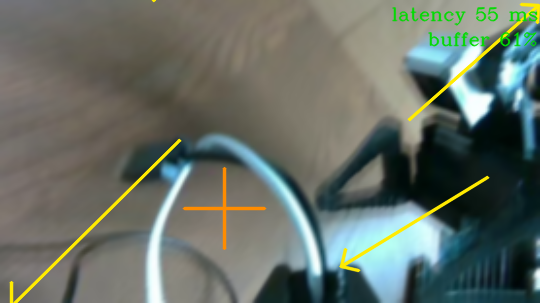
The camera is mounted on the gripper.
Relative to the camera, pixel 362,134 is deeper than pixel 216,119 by 24.4 centimeters.
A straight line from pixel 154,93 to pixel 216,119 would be 7.6 centimeters long.
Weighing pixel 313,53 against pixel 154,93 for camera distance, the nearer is pixel 154,93.
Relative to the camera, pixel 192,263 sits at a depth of 37.3 centimeters.
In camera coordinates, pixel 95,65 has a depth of 40.9 centimeters.
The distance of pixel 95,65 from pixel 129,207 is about 14.5 centimeters.
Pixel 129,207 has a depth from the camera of 36.0 centimeters.
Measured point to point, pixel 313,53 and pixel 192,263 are 49.0 centimeters apart.
